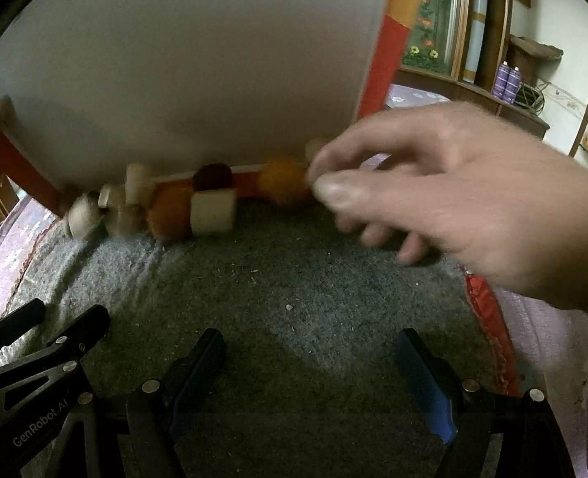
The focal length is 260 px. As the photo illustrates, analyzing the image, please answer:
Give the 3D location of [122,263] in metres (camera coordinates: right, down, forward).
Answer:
(-0.120, 0.014, 0.149)

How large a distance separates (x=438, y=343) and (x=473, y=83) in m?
1.601

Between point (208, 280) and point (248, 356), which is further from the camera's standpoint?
point (208, 280)

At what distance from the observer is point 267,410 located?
9.1 centimetres

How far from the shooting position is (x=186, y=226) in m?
0.152

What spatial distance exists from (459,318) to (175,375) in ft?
0.443

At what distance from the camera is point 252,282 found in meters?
0.136

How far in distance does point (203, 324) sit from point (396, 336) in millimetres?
97

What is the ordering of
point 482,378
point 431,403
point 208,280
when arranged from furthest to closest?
point 208,280
point 482,378
point 431,403

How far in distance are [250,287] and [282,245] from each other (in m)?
0.033

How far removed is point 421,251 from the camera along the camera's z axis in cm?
13.2

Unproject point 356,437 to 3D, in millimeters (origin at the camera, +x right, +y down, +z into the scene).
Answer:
(25, 81, 79)

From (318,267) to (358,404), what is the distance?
7.5cm

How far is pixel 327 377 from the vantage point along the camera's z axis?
0.099 metres

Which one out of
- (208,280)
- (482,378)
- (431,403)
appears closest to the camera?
(431,403)

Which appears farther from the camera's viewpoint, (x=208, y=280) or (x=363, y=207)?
(x=208, y=280)

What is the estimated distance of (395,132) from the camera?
0.107 m

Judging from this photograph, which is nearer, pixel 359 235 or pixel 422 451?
pixel 422 451

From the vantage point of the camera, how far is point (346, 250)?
0.147 metres

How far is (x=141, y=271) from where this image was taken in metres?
0.144

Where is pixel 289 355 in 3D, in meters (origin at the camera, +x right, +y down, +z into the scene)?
(-0.003, 0.053, 0.108)

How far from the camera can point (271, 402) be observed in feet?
0.305

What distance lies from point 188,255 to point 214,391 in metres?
0.085
